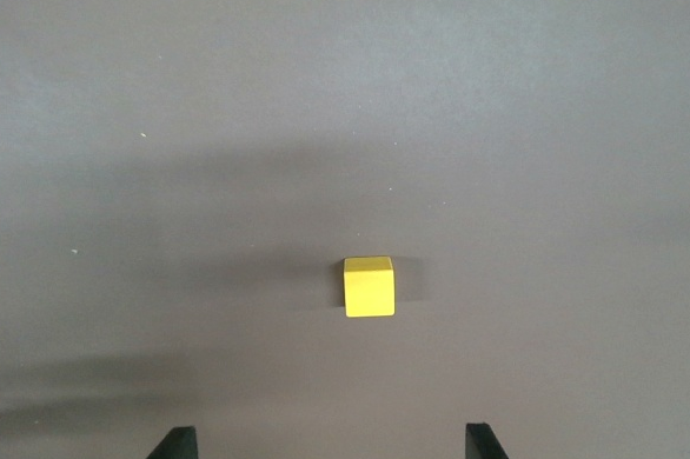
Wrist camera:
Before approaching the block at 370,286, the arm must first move 0.022 meters to the right and 0.004 meters up.
